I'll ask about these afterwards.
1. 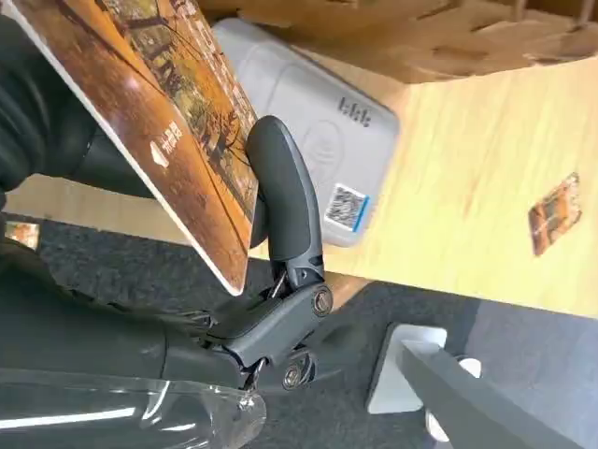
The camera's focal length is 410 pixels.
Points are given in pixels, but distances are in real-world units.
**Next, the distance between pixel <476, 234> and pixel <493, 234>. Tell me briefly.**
roughly 26 mm

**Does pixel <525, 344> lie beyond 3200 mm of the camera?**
Nope.

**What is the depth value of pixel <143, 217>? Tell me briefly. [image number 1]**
I'd estimate 197 mm.

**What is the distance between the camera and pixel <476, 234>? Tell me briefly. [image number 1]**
Maybe 338 mm.

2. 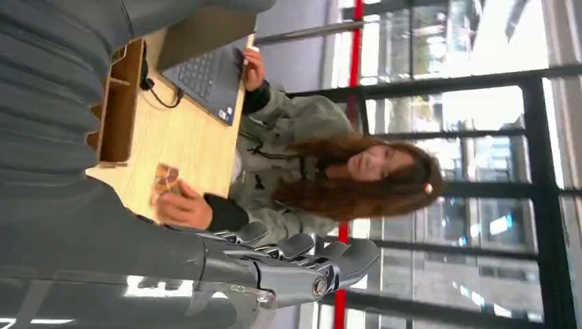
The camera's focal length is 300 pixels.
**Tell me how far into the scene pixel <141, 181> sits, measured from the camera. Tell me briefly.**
It's roughly 537 mm from the lens.

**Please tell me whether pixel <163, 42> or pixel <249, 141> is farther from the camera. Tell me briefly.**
Pixel <249, 141>.

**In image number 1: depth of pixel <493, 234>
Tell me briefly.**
Depth: 352 mm.

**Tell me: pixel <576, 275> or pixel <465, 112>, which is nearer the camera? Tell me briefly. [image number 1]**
The nearer one is pixel <465, 112>.

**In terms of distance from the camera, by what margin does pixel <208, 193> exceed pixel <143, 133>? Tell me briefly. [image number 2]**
My estimate is 173 mm.

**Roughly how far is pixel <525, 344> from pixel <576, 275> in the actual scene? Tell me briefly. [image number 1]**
Straight line: 1722 mm.

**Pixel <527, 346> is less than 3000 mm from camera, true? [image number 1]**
Yep.

